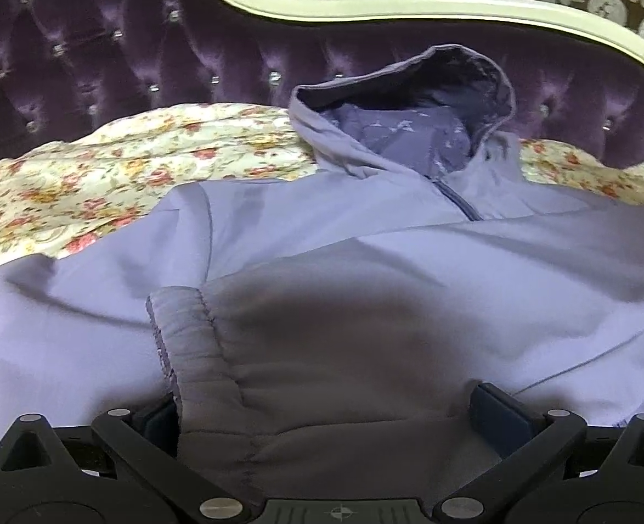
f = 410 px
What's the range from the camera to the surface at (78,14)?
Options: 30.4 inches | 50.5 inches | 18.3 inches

18.3 inches

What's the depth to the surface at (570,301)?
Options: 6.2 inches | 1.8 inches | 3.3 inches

6.2 inches

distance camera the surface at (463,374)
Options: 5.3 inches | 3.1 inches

5.3 inches

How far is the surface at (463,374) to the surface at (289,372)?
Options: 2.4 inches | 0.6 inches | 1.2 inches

2.4 inches

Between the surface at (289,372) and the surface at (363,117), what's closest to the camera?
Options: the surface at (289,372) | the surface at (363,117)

the surface at (289,372)

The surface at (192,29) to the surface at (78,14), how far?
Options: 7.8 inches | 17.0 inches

7.8 inches

